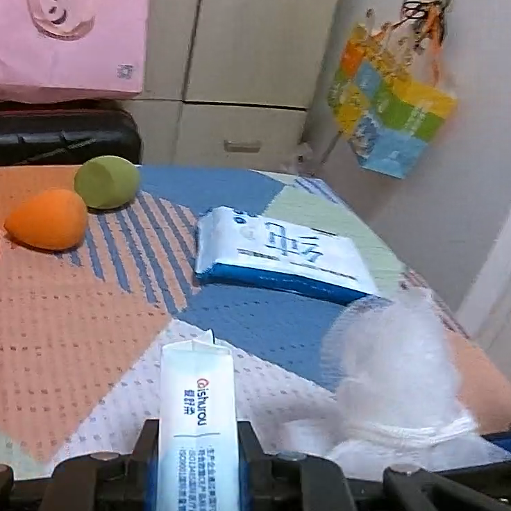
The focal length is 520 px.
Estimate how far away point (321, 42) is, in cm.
109.5
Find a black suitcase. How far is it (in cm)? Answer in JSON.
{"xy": [53, 137], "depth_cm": 81.2}
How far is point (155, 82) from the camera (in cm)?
102.8
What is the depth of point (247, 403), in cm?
25.4
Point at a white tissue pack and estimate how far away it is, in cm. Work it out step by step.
Pixel: (196, 432)
Edges: (158, 456), (238, 452)
Size in the image = sqrt((238 - 158)**2 + (456 - 452)**2) = 80 px
True size ~ 1.9 cm
Distance from the camera = focal length * true size / size in the image = 520 * 1.9 / 80 = 12.3 cm
